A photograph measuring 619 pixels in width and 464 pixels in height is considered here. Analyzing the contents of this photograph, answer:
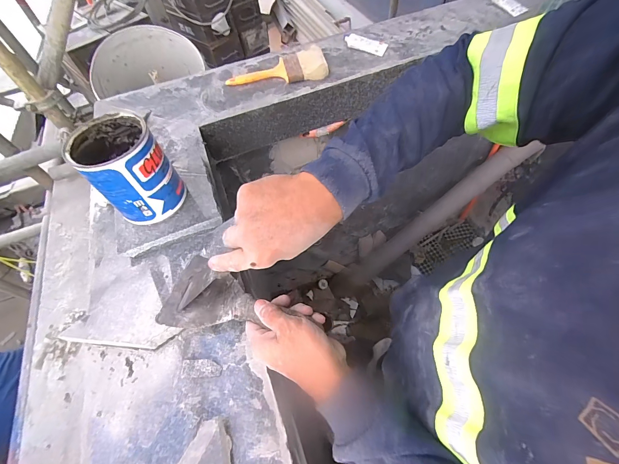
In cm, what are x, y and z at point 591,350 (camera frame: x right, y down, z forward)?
(16.7, 7.0, 17.1)

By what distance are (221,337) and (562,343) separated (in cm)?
32.4

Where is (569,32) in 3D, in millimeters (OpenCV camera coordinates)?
(202, -154, 224)

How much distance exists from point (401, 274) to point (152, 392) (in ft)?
4.381

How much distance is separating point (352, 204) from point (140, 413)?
320 millimetres

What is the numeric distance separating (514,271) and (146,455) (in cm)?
38.7

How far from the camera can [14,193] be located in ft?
5.813

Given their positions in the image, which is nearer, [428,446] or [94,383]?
[428,446]

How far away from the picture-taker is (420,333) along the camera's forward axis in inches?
13.14

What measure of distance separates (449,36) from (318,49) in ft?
1.102

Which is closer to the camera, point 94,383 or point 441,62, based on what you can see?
point 441,62

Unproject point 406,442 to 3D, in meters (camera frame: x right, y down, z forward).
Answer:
(0.083, 0.181, 0.249)

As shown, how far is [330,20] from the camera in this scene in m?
2.351

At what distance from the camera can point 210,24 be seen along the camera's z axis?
146.3 centimetres

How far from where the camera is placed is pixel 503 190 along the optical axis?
138.4 cm

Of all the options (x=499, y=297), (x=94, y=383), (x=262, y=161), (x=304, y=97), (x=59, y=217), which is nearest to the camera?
(x=499, y=297)

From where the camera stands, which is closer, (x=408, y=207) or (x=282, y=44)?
(x=408, y=207)

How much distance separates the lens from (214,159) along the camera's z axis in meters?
0.651

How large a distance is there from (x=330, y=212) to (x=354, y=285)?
49.55 inches

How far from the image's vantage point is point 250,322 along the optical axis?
13.26 inches

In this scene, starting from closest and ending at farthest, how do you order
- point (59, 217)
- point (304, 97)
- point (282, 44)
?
point (304, 97) < point (59, 217) < point (282, 44)

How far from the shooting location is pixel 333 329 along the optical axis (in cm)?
135.5

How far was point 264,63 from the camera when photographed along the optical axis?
0.687m
